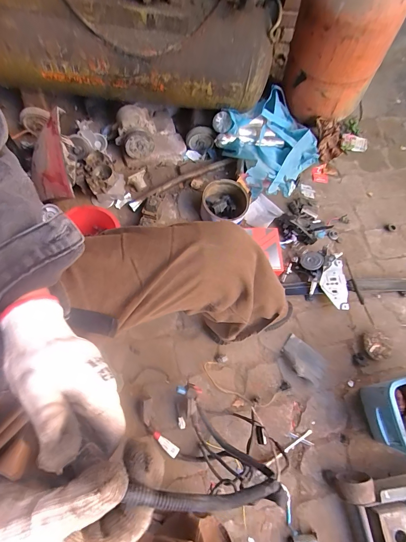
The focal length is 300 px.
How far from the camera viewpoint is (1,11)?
69.8 centimetres

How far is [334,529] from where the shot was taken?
0.733 meters

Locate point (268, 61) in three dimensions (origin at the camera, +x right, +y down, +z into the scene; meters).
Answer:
(0.182, -0.584, 0.824)

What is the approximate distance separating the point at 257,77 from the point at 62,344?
0.936m

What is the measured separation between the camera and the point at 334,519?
74.1cm

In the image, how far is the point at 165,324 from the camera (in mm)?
906

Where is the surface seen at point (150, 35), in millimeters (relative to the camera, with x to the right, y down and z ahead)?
(-137, -610, 766)

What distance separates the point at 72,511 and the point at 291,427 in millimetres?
765

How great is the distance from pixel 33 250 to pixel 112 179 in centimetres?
70.4

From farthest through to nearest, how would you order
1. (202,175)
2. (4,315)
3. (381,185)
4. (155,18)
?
(381,185) > (202,175) > (155,18) > (4,315)

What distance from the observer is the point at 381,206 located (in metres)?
1.122

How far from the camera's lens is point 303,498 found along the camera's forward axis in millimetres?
756

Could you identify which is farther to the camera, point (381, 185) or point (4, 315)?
point (381, 185)

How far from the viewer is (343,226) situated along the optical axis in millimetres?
1069

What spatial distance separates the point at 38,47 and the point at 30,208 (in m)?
0.697

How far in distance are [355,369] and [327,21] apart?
3.289 feet

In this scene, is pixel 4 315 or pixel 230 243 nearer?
pixel 4 315

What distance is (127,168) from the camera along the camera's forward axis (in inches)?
41.55

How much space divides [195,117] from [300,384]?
956 millimetres

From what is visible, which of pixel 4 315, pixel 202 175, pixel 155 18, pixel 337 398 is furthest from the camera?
pixel 202 175

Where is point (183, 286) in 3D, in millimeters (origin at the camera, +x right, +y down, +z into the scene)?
(-29, 23, 445)

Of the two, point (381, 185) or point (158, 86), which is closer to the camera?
point (158, 86)

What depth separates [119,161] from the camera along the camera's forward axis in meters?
1.045
